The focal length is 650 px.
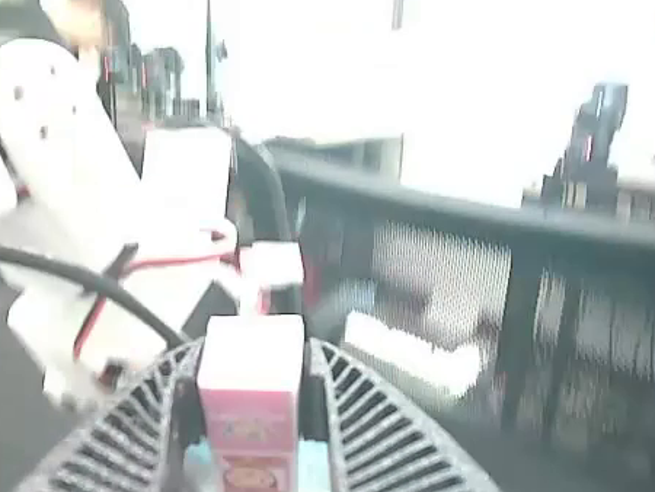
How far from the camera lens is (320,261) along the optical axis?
600 mm

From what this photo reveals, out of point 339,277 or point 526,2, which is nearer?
point 339,277

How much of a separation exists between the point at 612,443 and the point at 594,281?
0.14 metres

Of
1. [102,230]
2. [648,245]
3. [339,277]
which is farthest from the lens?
[339,277]

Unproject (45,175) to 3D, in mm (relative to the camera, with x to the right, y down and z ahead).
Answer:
(-73, -18, 169)

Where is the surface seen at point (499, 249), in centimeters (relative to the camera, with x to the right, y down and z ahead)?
(12.8, 0.3, 48.8)

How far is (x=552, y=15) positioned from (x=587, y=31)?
0.433 ft

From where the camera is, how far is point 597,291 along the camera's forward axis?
464mm

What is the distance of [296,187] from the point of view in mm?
569

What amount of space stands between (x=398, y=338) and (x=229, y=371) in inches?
19.05

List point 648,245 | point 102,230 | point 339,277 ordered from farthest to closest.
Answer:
point 339,277, point 648,245, point 102,230

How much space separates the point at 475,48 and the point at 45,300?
7.699 feet

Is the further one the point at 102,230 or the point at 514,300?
the point at 514,300

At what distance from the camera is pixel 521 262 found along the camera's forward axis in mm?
484

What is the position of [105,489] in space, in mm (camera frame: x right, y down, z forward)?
(-30, 33, 88)

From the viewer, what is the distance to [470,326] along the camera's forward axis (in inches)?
21.25

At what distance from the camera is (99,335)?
0.20 metres

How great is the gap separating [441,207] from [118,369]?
1.108 ft

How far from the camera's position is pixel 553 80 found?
7.125 feet

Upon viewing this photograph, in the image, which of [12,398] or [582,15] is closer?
[12,398]

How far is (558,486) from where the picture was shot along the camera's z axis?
1.487 feet

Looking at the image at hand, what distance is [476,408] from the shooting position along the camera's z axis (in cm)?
54.4

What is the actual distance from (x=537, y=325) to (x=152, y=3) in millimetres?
3000
